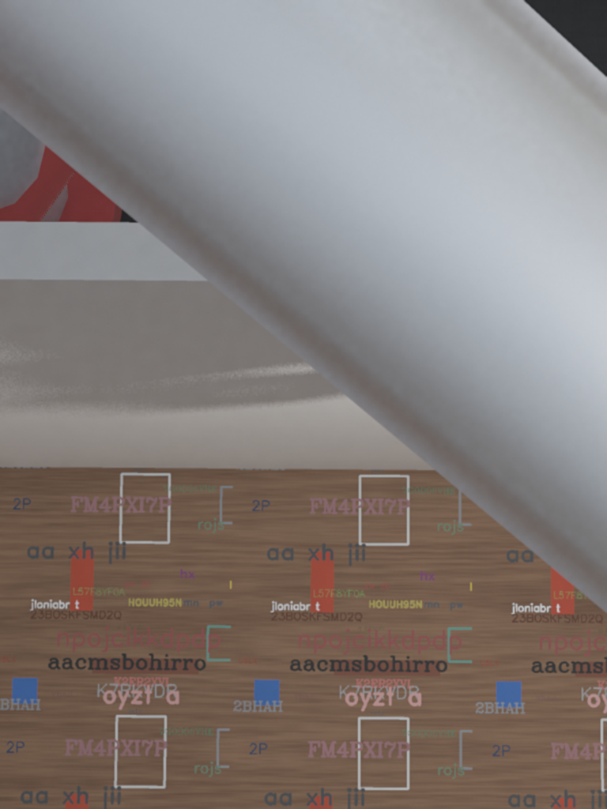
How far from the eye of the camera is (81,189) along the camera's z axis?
884mm

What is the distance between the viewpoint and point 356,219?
0.258 meters

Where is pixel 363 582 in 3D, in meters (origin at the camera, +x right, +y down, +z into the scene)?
(0.060, 0.177, 1.508)

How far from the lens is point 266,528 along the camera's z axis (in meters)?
1.513

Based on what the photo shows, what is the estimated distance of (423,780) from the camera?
1.488 metres

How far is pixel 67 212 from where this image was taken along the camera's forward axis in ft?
2.896

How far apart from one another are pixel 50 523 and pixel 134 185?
1.273 meters

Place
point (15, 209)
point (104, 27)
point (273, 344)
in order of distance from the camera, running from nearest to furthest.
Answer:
point (104, 27)
point (273, 344)
point (15, 209)

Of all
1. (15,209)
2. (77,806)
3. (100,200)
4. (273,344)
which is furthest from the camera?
(77,806)

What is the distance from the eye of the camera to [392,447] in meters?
1.237

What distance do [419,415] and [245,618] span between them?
49.01 inches

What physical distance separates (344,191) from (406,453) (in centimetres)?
105.5

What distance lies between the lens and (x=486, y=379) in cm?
26.7

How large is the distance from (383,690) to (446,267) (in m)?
1.275

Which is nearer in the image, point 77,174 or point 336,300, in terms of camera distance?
point 336,300

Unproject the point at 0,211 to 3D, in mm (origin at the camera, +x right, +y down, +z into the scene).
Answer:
(-154, -98, 770)

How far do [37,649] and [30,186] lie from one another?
81.5 centimetres

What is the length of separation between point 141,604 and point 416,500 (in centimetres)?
29.3

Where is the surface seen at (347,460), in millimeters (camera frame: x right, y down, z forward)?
(40, 51, 1388)

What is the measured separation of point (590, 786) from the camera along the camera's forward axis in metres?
1.487

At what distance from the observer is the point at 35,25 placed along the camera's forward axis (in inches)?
9.95

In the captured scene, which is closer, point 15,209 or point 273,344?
point 273,344

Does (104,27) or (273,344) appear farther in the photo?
(273,344)
